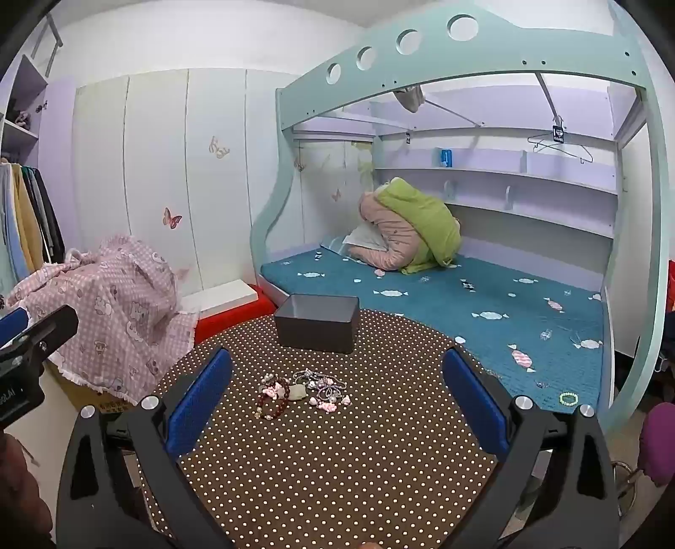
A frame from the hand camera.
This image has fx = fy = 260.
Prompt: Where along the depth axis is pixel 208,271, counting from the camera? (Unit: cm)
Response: Maybe 152.3cm.

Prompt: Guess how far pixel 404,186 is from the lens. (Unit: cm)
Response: It's roughly 153.9cm from the lens.

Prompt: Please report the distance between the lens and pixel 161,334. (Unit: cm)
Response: Roughly 107.0cm.

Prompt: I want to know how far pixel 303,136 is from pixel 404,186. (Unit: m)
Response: 0.783m or so.

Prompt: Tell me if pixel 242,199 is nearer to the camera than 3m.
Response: yes

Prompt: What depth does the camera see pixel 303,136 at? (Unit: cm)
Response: Maybe 163.9cm.

